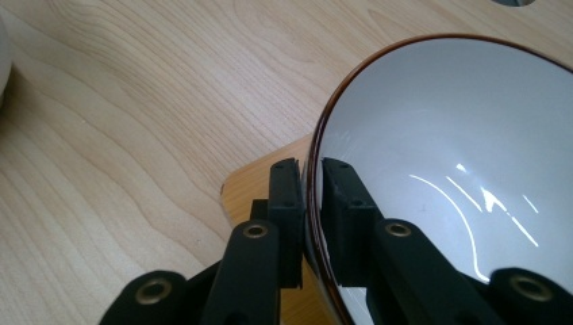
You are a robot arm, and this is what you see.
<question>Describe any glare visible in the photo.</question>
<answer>Bright streaks of light reflect off the glossy inside of the bowl.</answer>
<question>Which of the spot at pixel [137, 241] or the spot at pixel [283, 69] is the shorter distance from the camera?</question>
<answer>spot at pixel [137, 241]</answer>
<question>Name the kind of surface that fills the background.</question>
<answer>light wood-grain surface</answer>
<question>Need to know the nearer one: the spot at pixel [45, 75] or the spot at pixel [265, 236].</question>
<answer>spot at pixel [265, 236]</answer>
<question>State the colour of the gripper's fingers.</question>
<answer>black</answer>
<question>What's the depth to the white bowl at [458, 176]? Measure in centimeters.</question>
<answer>13.2</answer>
